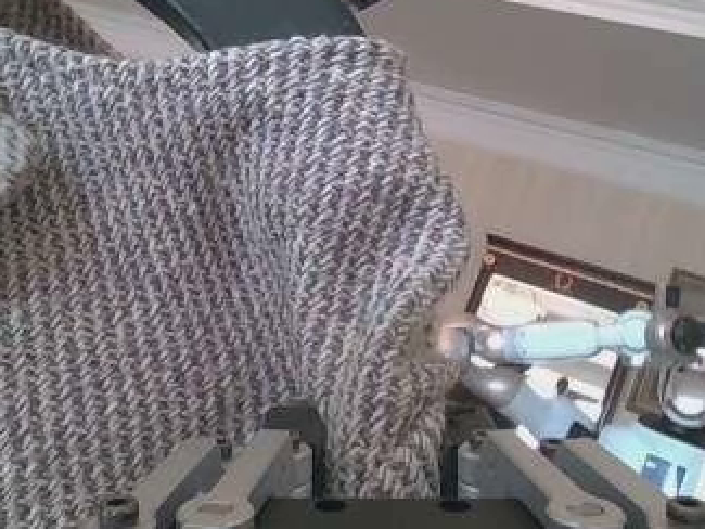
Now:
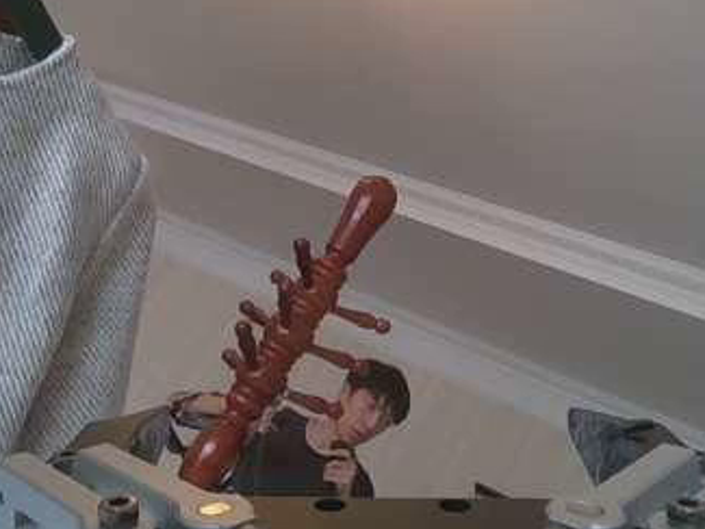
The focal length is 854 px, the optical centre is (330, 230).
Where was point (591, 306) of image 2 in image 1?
[588, 43]
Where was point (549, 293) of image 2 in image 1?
[544, 37]
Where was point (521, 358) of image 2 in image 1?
[521, 108]
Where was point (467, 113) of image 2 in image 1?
out of view
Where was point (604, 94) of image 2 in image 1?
out of view
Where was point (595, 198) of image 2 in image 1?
out of view
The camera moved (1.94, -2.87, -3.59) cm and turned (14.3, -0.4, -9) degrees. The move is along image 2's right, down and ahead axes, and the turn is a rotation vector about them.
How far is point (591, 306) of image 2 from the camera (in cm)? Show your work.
Match in image 1: (588, 43)
Lens distortion: small
Corrected for the turn = (588, 43) rotated by (-14.3, 0.4, 9) degrees = (599, 300)
Shift in x = 599 - 591 = 8 px, too small to triangulate
Depth by eye ≈ 317.4 cm
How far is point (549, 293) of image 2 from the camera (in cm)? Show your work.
Match in image 1: (544, 37)
Lens distortion: small
Corrected for the turn = (544, 37) rotated by (-14.3, 0.4, 9) degrees = (557, 288)
Shift in x = 557 - 549 = 8 px, too small to triangulate
Depth by eye ≈ 327.7 cm
